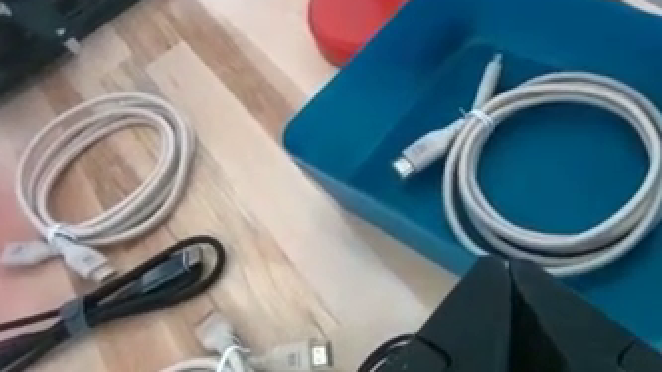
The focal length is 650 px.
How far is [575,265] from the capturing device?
0.338m

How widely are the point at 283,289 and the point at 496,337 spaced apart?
0.361 m

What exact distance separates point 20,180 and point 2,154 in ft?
0.257

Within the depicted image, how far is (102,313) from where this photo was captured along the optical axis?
0.458 meters

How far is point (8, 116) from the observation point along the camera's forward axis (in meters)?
0.663

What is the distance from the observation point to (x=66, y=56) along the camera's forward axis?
689 millimetres

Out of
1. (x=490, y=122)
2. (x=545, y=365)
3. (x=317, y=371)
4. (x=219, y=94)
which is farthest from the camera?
(x=219, y=94)

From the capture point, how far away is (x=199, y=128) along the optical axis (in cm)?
55.1

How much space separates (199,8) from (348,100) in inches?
11.24

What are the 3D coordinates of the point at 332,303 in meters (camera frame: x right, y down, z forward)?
(0.003, 0.072, 0.405)

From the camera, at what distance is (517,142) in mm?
416

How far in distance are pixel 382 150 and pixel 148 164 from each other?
0.661 feet

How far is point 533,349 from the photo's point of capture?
77 mm

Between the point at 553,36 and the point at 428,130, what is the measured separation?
110 mm

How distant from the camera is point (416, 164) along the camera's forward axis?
16.43 inches

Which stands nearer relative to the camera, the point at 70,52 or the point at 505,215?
the point at 505,215

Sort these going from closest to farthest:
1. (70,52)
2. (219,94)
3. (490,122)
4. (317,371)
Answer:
1. (317,371)
2. (490,122)
3. (219,94)
4. (70,52)

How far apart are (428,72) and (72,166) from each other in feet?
1.020

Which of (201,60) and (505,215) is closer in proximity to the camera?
(505,215)

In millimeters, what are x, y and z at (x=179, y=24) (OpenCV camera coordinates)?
(-141, -155, 652)

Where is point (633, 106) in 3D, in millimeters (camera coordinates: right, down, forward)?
(186, -49, 371)

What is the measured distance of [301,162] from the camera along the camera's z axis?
395 mm

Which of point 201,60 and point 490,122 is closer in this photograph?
point 490,122
